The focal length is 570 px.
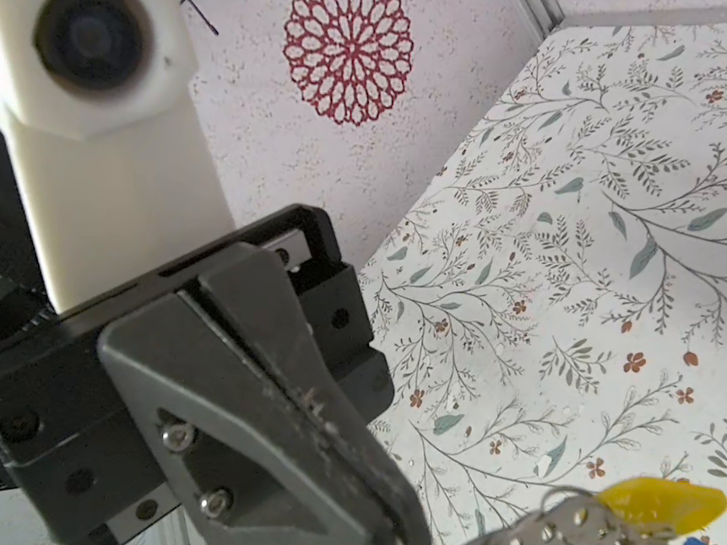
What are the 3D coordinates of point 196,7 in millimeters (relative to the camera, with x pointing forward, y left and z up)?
(636, 171, 260)

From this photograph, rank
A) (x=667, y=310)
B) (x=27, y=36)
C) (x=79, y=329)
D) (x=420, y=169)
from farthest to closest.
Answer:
(x=420, y=169), (x=667, y=310), (x=79, y=329), (x=27, y=36)

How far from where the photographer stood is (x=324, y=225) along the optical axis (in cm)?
18.3

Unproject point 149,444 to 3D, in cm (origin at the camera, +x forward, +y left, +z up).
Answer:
(14.2, 5.0, -3.9)

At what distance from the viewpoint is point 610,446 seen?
1.219 ft

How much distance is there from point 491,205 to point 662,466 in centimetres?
34.2

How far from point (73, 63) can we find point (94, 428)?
75 millimetres

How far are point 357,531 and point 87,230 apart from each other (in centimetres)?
9.3

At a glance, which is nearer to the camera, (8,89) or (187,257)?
(8,89)

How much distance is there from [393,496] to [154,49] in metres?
0.098

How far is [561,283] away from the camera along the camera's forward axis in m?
0.486

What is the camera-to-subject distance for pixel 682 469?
331 mm

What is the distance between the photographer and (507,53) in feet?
2.646

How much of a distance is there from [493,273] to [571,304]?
10.2 centimetres

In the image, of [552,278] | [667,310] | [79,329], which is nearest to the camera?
[79,329]

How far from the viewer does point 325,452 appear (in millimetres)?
106

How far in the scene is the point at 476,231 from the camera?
2.012 ft

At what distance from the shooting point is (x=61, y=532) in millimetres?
144

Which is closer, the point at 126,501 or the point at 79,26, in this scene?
the point at 79,26

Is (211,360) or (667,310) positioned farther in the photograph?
(667,310)

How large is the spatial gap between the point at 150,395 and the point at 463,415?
0.388 metres

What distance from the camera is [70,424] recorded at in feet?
0.443

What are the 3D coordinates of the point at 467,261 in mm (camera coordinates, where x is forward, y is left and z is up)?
(594, -113, 10)
